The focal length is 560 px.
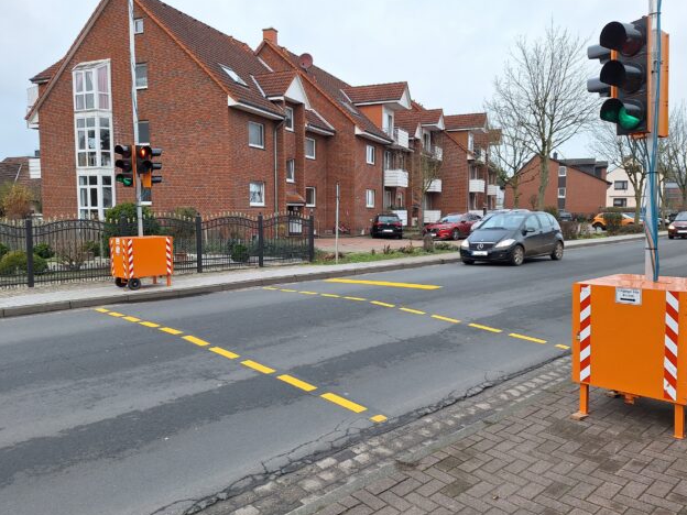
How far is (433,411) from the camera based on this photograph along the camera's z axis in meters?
4.98

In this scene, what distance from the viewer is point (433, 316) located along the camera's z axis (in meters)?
9.23

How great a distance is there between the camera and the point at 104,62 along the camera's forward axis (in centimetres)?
2781

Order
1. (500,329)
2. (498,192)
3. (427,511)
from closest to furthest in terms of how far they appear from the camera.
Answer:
1. (427,511)
2. (500,329)
3. (498,192)

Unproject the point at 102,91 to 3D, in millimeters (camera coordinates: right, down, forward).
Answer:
(-12043, -8296, 27999)

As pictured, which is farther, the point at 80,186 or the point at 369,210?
the point at 369,210

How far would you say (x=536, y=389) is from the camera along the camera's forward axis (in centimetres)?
547

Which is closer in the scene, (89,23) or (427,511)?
(427,511)

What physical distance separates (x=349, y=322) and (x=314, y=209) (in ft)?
82.8

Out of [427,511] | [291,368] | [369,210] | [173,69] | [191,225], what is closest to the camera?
[427,511]

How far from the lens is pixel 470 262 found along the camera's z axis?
18.2 metres

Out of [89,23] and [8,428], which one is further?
[89,23]

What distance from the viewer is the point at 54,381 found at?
584 cm

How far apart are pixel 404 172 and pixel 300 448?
37.3 metres

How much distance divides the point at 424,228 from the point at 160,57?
63.0ft

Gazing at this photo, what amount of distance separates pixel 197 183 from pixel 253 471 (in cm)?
2319

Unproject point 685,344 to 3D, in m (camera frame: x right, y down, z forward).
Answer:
(2.51, 0.64, 4.07)

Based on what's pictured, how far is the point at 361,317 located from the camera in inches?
360

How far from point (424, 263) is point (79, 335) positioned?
41.1 ft

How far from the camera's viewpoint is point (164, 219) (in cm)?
1603

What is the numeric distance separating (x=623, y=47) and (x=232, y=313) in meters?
7.24

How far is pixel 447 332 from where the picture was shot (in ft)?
26.4

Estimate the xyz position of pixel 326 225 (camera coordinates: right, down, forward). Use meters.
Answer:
(-1.05, -2.00, 34.31)
